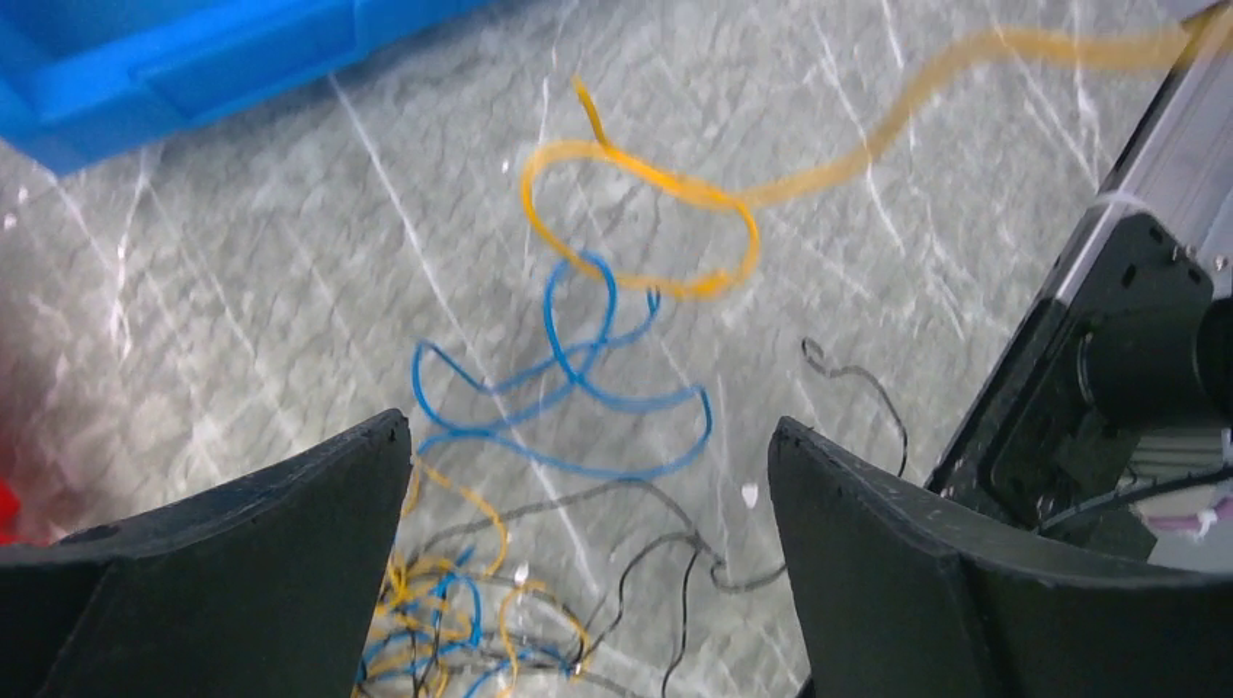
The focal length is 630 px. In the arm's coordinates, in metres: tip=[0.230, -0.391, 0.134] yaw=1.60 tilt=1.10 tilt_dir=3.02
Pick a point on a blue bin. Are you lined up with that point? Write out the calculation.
Blue bin: at (125, 71)
Spot straight below the gripper: (522, 445)
Gap right in the image ≈ -0.132 m
Gap up in the image ≈ 0.108 m
Image right, in the arm's axes = (cos(yaw), sin(yaw)) = (cos(1.60), sin(1.60)) = (-0.029, 1.000)
Image up, in the arm's axes = (-sin(yaw), cos(yaw)) = (-1.000, -0.029)
Move = gap right × image right + gap up × image up = -0.132 × (-0.029, 1.000) + 0.108 × (-1.000, -0.029) = (-0.104, -0.135) m
New position = tip + move = (0.230, -0.391) + (-0.104, -0.135) = (0.126, -0.526) m
Length of the move = √((-0.104)² + (-0.135)²) = 0.170 m
Lined up (within 0.02 m)? 0.170 ≥ 0.02, so no
